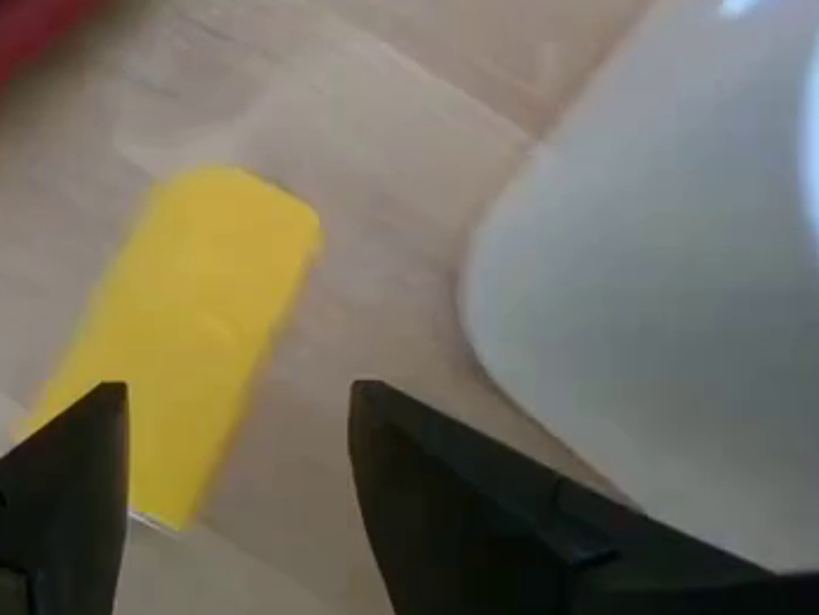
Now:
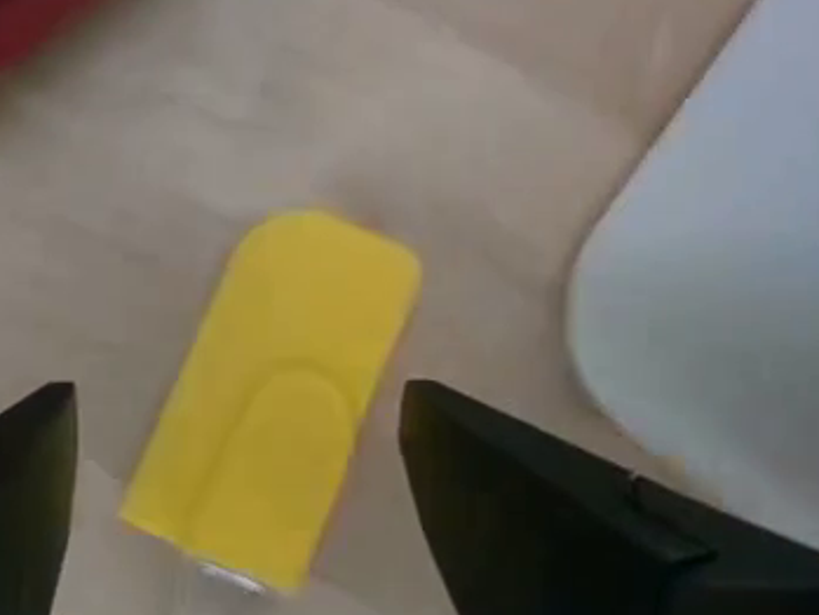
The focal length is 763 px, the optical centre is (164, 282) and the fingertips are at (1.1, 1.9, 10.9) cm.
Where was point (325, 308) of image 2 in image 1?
[228, 255]
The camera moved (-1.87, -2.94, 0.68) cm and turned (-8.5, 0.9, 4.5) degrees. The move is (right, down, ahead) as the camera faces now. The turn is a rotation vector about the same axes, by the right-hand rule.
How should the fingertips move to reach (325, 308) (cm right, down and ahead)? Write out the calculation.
In image 1: (228, 255)
Lens distortion: small
Corrected for the turn = (228, 255) rotated by (8.5, -0.9, -4.5) degrees = (210, 136)
Shift in y = 136 - 308 = -172 px
Pixels from centre = 136 - 282 = -146 px
Depth = (focal length * move down - pixels from centre * move ahead) / shift = (763 * (-2.94) - (-146) * 0.68) / (-172) = (-2243.22 - (-99.28)) / (-172) = -2143.94 / (-172) = 12.5 cm
Right of the camera = (x - centre x) * depth / focal length = (325 - 164) * 12.5 / 763 = 2.6 cm
Down from the camera = (y - centre y) * depth / focal length = (308 - 282) * 12.5 / 763 = 0.4 cm
Offset = (right, down, depth) - fingertips = (2.6, 0.4, 12.5) - (1.1, 1.9, 10.9) = (1.5, -1.5, 1.6) cm
Between the fingers? no
